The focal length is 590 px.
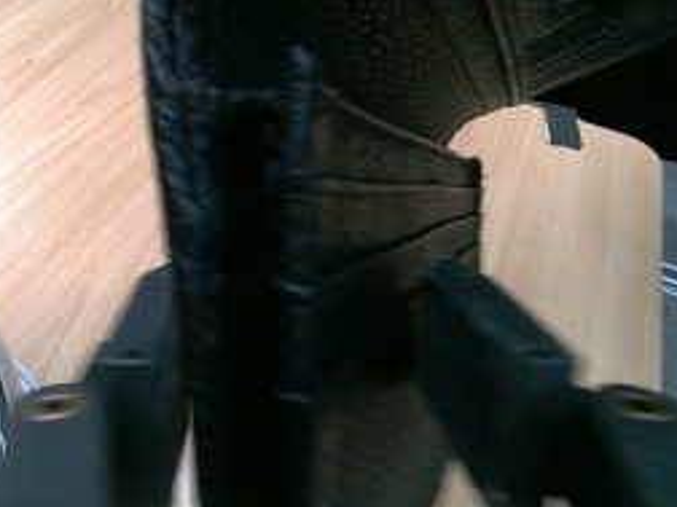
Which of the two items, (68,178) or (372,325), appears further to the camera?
(68,178)

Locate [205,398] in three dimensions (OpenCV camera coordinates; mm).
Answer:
(-17, 19, 74)

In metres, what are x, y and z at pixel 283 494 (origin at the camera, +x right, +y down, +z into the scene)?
(-0.007, 0.032, 0.077)

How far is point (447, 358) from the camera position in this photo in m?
0.095

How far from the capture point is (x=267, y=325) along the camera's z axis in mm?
74

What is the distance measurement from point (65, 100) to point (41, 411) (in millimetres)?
345

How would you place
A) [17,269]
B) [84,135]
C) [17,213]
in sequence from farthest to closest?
[84,135], [17,213], [17,269]

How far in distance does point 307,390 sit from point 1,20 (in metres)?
0.449

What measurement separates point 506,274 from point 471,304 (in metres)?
0.245

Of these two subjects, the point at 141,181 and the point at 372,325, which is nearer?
the point at 372,325

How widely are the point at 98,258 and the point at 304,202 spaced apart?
0.240 metres

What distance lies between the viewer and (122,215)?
302mm

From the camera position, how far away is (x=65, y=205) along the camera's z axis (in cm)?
29.9

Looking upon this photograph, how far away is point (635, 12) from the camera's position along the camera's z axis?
0.110m

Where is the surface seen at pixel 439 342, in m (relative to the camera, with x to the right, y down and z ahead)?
(0.016, 0.015, 0.098)

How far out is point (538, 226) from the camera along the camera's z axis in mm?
358

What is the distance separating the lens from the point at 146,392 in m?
0.070

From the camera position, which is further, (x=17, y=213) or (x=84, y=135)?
(x=84, y=135)

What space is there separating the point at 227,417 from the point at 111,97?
343 mm

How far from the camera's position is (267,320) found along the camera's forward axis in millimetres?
74

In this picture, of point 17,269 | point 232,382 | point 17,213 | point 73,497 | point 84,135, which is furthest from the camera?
point 84,135

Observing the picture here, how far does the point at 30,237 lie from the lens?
11.06 inches
